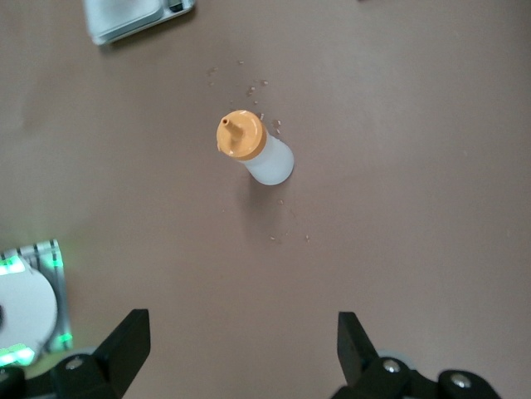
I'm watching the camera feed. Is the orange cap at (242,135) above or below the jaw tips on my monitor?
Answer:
above
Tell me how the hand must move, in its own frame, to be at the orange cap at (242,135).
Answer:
left by 1.4 centimetres / up by 10.9 centimetres / forward by 19.5 centimetres
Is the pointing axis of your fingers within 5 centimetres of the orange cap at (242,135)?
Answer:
no
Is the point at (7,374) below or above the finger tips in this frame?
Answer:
below
